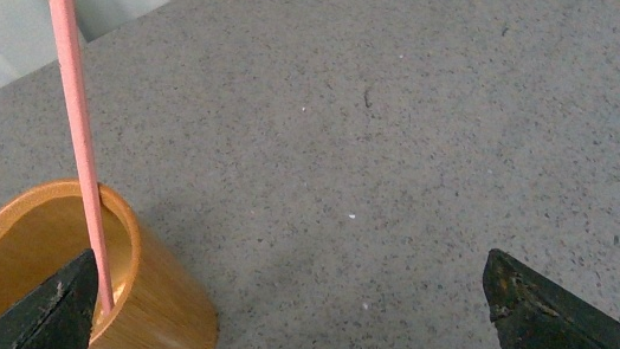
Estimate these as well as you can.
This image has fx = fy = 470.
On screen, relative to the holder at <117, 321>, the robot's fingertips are higher.
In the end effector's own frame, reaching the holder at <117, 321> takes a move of 2.1 inches to the left, 2.8 inches down and 1.7 inches forward.
